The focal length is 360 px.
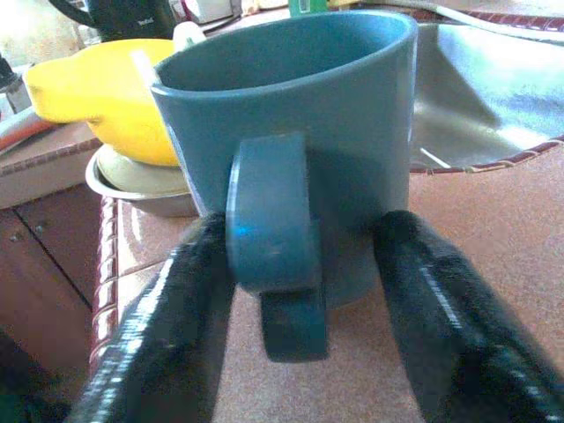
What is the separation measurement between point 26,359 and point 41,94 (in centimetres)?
100.2

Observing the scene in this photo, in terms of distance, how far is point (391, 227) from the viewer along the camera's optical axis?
0.297ft

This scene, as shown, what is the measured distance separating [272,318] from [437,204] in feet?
0.42

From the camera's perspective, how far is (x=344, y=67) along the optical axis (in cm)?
7.7

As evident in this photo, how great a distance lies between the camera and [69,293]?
852 millimetres

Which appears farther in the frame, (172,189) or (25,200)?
(25,200)

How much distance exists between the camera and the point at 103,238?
213mm

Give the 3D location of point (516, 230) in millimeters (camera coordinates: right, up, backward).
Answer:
(103, -10, -155)

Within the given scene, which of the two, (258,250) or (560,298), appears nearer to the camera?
(258,250)

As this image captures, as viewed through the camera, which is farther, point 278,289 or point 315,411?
point 315,411

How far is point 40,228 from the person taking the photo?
0.75 metres

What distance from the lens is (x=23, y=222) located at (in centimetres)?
73.0

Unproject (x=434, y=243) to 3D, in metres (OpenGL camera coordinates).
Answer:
(0.033, -0.008, -0.077)

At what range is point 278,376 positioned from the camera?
120mm

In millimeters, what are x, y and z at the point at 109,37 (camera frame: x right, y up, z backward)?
(-323, 318, -655)

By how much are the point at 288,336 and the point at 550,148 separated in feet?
0.66

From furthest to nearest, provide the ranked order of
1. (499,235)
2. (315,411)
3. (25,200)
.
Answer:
1. (25,200)
2. (499,235)
3. (315,411)

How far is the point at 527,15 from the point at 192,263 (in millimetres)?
534

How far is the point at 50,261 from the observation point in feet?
2.61

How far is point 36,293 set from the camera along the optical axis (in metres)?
0.82

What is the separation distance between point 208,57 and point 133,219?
0.13 m

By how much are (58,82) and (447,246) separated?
211mm

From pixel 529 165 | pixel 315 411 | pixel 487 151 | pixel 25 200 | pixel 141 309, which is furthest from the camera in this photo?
pixel 25 200
